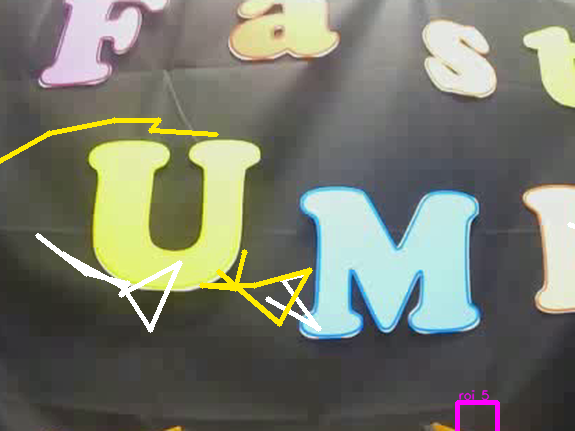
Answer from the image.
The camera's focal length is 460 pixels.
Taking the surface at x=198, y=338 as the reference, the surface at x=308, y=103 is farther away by 13 centimetres.
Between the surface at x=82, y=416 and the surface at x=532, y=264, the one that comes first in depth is the surface at x=82, y=416.
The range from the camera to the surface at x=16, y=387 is 69 centimetres.
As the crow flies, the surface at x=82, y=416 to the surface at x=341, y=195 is 66 centimetres.
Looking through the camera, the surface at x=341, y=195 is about 81 centimetres away.
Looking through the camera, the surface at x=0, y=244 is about 75 centimetres away.
